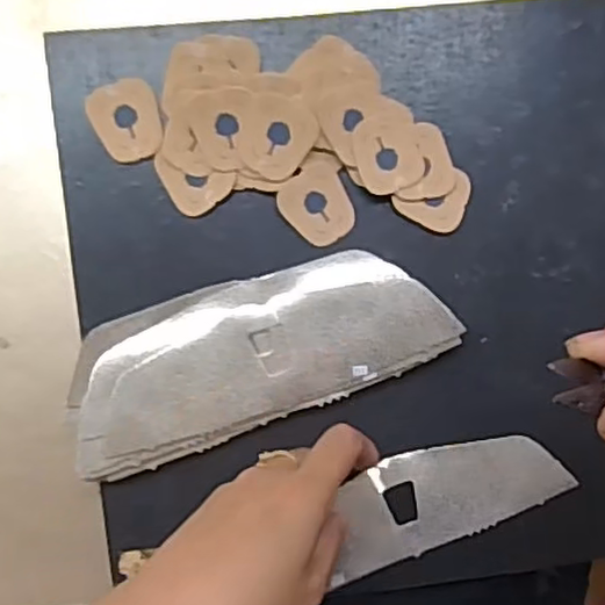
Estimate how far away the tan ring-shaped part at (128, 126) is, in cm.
38.4
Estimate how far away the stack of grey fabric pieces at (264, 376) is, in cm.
38.6
